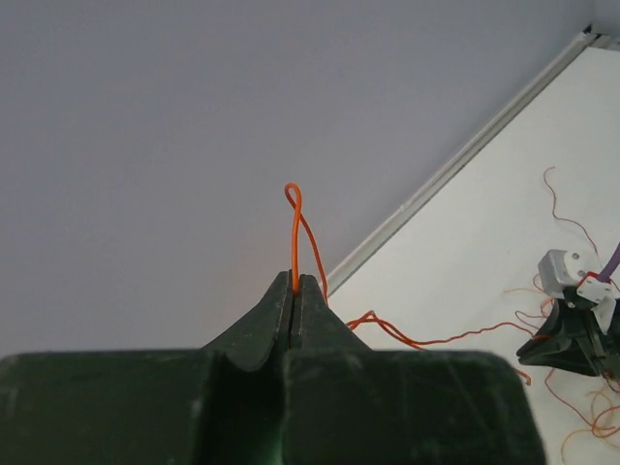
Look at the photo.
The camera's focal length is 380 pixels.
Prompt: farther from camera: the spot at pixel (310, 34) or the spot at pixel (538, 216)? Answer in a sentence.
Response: The spot at pixel (538, 216) is the farther one.

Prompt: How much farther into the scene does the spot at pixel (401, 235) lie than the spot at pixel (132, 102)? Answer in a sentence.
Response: Depth difference is 30.7 centimetres.

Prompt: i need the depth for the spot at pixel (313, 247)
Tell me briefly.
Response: About 74.3 centimetres.

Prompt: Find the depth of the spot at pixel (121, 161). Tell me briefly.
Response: 49.3 centimetres, roughly.

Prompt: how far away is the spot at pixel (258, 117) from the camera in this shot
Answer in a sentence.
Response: It's roughly 55.4 centimetres from the lens.

